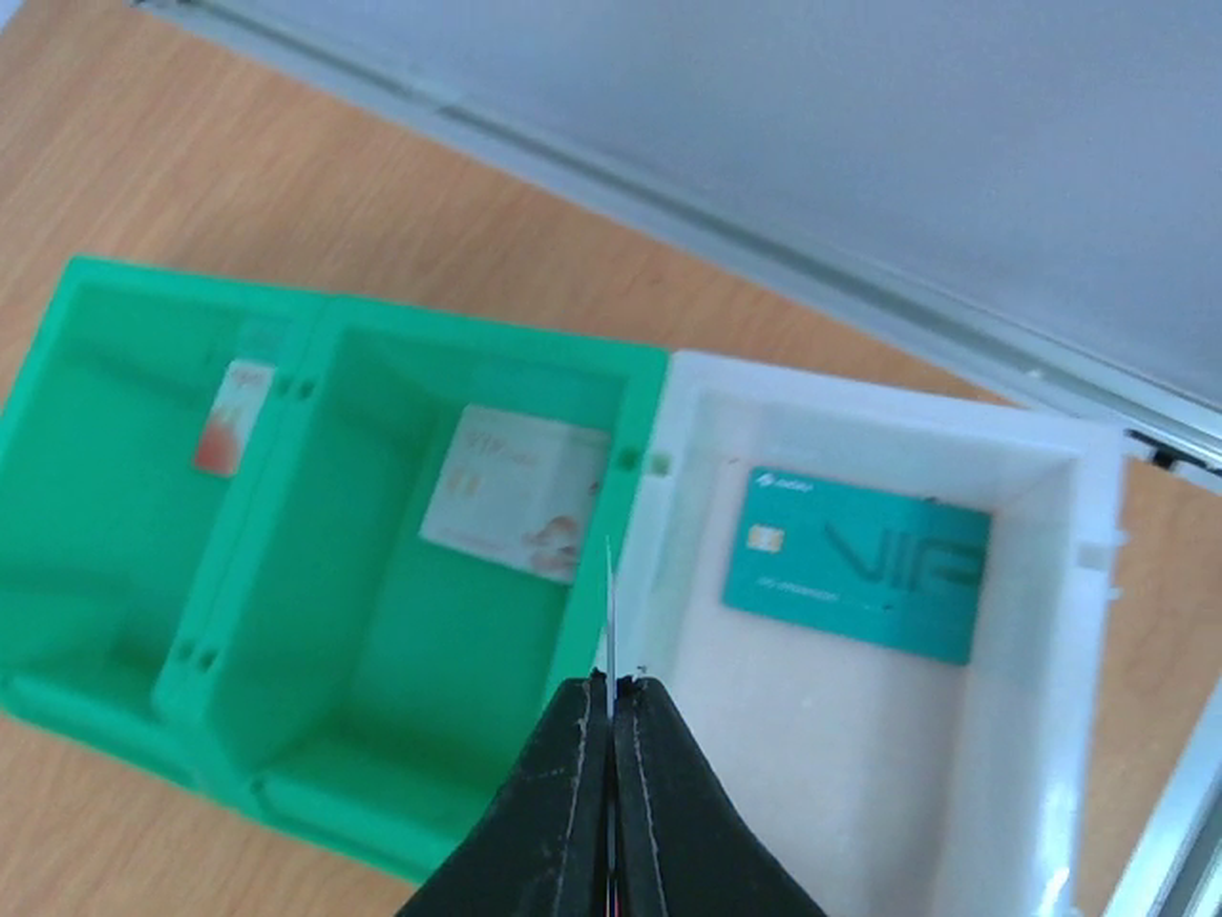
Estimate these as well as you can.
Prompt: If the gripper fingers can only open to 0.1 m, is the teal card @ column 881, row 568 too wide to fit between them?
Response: nope

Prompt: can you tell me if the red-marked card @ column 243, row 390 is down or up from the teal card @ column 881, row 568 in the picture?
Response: up

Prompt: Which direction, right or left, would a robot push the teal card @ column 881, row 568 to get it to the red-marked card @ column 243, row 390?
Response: left

